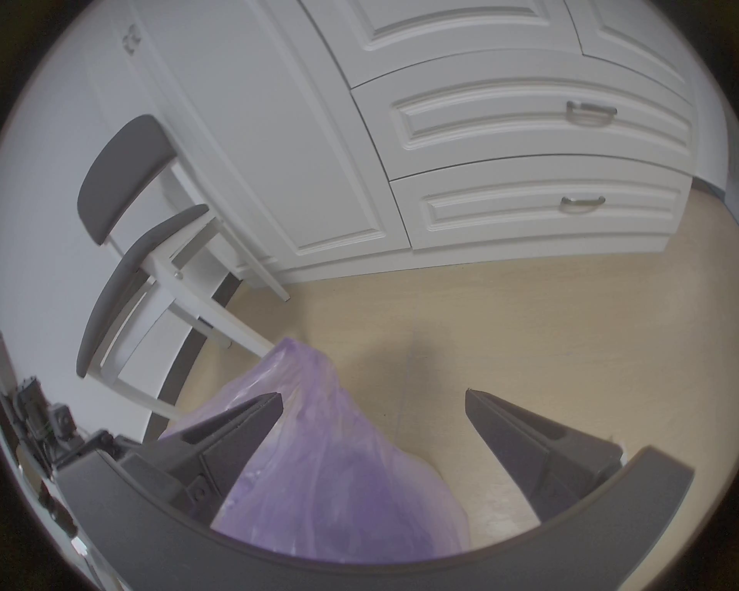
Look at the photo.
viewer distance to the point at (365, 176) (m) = 0.37
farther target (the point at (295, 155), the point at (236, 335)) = point at (295, 155)
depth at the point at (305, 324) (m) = 0.60
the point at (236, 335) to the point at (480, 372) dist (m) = 0.44
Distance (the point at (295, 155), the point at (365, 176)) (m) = 0.16
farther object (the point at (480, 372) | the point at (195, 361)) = point at (195, 361)
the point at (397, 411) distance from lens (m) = 0.35
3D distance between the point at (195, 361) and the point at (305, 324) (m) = 0.69
